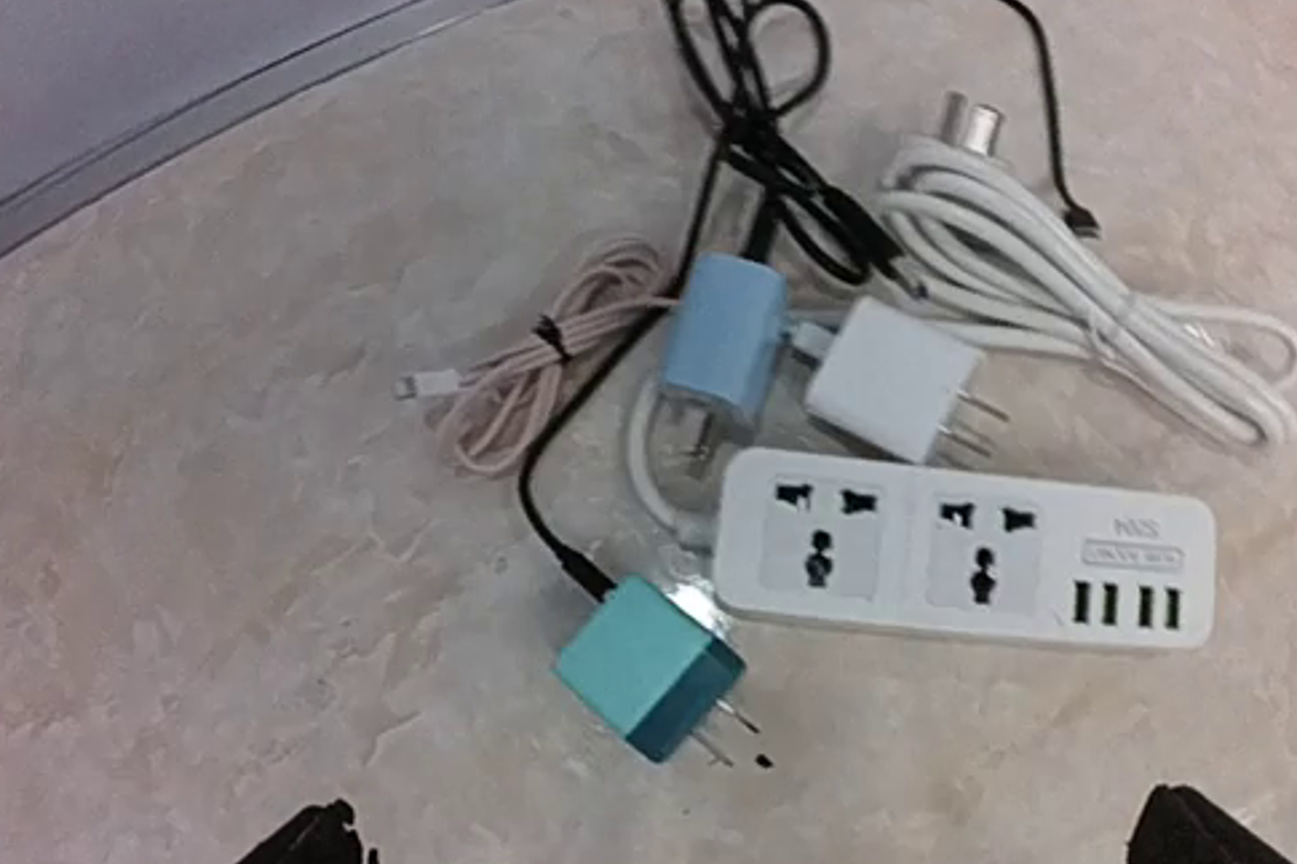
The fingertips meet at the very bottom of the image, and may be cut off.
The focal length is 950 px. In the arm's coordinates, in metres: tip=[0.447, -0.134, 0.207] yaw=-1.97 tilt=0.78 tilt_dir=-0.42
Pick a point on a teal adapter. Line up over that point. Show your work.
Teal adapter: pixel (645, 664)
Where the gripper would land: (735, 754)
Error right in the image ≈ -0.026 m
Error up in the image ≈ 0.028 m
Image right, in the arm's axes = (cos(yaw), sin(yaw)) = (cos(-1.97), sin(-1.97)) = (-0.389, -0.921)
Image up, in the arm's axes = (-sin(yaw), cos(yaw)) = (0.921, -0.389)
Move = error right * image right + error up * image up = -0.026 * (-0.389, -0.921) + 0.028 * (0.921, -0.389) = (0.036, 0.013) m
New position = tip + move = (0.447, -0.134) + (0.036, 0.013) = (0.483, -0.121) m
Length of the move = sqrt(0.036^2 + 0.013^2) = 0.038 m
Already lined up (within 0.02 m)? 0.038 >= 0.02, so no
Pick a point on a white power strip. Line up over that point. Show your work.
White power strip: pixel (824, 538)
Where the gripper would land: (735, 754)
Error right in the image ≈ 0.027 m
Error up in the image ≈ 0.065 m
Image right, in the arm's axes = (cos(yaw), sin(yaw)) = (cos(-1.97), sin(-1.97)) = (-0.389, -0.921)
Image up, in the arm's axes = (-sin(yaw), cos(yaw)) = (0.921, -0.389)
Move = error right * image right + error up * image up = 0.027 * (-0.389, -0.921) + 0.065 * (0.921, -0.389) = (0.049, -0.050) m
New position = tip + move = (0.447, -0.134) + (0.049, -0.050) = (0.496, -0.184) m
Length of the move = sqrt(0.049^2 + (-0.050)^2) = 0.070 m
Already lined up (within 0.02 m)? 0.070 >= 0.02, so no
